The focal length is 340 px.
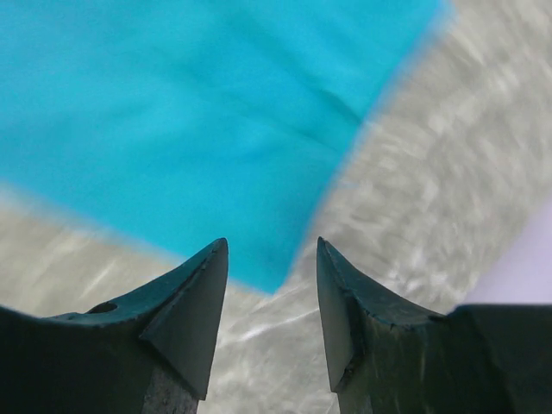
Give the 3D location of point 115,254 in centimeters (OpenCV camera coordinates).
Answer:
(-10.6, 3.2, 21.5)

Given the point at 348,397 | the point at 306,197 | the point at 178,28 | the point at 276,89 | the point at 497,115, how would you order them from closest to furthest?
the point at 348,397
the point at 178,28
the point at 276,89
the point at 306,197
the point at 497,115

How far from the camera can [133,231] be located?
21.4 cm

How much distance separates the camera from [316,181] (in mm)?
240

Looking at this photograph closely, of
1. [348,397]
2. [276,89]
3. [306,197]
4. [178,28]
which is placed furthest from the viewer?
[306,197]

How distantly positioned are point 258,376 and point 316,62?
0.793ft

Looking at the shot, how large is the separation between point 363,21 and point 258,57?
0.242ft

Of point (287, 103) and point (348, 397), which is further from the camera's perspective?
point (287, 103)

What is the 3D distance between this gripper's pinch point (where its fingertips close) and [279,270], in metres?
0.11

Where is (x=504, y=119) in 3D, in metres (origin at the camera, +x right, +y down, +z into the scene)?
(0.180, -0.070, 0.272)

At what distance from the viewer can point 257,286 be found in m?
0.25

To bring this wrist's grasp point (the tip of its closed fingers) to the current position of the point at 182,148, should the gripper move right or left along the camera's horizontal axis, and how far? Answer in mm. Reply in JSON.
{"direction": "left", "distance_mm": 56}

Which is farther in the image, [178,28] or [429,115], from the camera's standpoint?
[429,115]

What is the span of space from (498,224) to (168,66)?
0.982ft

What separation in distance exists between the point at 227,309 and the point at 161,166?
0.371 ft

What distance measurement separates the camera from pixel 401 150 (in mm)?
253

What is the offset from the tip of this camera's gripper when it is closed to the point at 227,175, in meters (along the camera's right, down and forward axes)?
(-0.030, -0.038, 0.071)

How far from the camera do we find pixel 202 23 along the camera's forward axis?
0.628 ft

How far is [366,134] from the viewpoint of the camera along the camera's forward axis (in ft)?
0.79

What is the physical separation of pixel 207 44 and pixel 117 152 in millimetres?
82

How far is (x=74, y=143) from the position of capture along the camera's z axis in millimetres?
190

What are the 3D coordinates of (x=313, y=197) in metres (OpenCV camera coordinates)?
(0.022, -0.006, 0.243)

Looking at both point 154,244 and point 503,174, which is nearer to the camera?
point 154,244

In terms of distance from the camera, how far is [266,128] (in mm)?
219

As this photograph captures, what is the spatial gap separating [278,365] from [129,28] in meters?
0.26

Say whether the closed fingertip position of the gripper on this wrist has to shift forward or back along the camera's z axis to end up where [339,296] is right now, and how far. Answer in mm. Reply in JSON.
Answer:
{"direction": "back", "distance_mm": 62}

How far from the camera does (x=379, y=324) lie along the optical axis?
60mm
